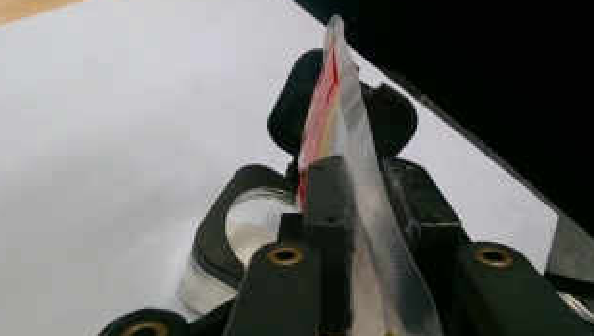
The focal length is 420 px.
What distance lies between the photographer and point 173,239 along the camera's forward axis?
29.9 centimetres

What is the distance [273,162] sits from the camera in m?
0.367

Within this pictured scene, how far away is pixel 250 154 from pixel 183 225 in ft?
0.289

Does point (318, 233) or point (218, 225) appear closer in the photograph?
point (318, 233)

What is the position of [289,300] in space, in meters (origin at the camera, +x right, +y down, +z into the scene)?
(-0.001, 0.021, 0.064)

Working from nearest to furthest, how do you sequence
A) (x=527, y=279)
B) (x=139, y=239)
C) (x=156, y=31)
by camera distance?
(x=527, y=279)
(x=139, y=239)
(x=156, y=31)

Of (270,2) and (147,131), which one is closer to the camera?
(147,131)

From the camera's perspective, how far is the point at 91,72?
35.3 centimetres

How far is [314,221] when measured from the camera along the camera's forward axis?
83 mm

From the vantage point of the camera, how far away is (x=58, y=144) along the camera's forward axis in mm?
309

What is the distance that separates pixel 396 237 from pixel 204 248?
0.150 metres

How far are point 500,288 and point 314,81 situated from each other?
0.171 metres

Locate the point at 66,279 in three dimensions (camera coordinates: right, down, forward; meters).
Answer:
(-0.142, 0.069, 0.262)

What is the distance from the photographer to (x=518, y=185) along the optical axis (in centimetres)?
46.4

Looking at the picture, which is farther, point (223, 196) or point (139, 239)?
point (139, 239)

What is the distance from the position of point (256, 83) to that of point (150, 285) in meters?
0.215

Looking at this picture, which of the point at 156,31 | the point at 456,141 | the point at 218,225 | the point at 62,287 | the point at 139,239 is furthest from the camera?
the point at 456,141

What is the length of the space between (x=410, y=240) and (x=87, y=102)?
0.321 metres

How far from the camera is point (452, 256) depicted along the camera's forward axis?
8.0cm

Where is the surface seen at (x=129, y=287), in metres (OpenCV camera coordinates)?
(-0.107, 0.077, 0.271)

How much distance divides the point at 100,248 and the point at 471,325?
0.264 metres

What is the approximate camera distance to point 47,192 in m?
0.288

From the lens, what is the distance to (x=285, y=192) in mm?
255
